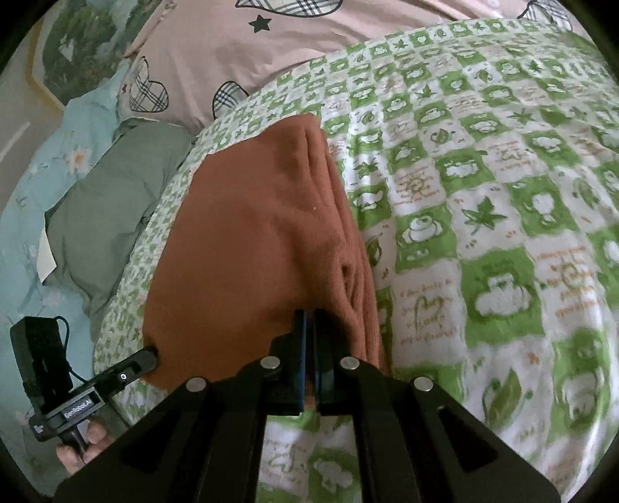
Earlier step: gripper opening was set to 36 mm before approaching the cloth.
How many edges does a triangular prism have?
nine
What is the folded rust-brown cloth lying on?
the green and white patterned sheet
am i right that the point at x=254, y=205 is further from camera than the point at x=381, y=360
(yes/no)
yes
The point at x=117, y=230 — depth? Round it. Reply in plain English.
It's 44 cm away.
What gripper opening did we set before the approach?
36 mm
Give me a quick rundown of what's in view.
A folded rust-brown cloth lies on a bed with a green and white patterned sheet, with the black gripper in front of it. Behind it are a pink fabric with hearts and a star, and a grey-green cushion-like item on the left. A hand and a small black device show at the lower left.
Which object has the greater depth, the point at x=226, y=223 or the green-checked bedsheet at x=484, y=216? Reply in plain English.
The point at x=226, y=223 sits farther back.
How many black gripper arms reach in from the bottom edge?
two
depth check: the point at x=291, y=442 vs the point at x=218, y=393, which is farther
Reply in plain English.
The point at x=291, y=442 is deeper.
